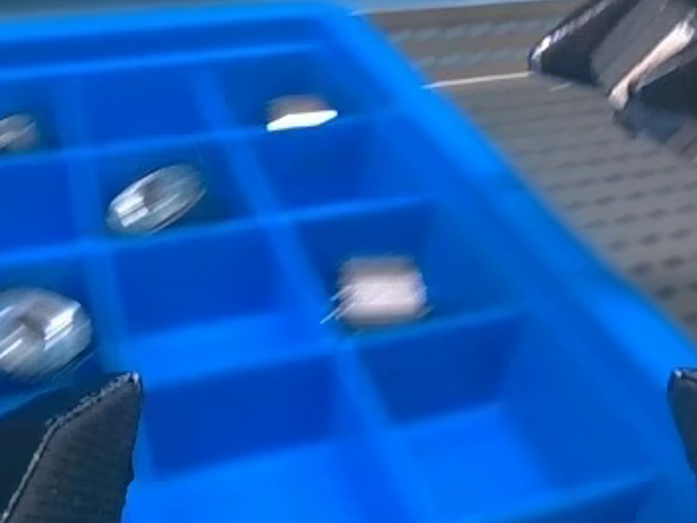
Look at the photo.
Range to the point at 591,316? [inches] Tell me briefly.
The point at 591,316 sits 7.2in from the camera.
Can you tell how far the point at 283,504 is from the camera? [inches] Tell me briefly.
The point at 283,504 lies at roughly 7.1in from the camera.
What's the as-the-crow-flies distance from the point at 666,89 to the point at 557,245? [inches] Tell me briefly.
The point at 666,89 and the point at 557,245 sit about 2.3in from each other.
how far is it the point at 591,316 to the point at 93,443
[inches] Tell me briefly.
Straight-line distance, the point at 591,316 to the point at 93,443: 5.1in.
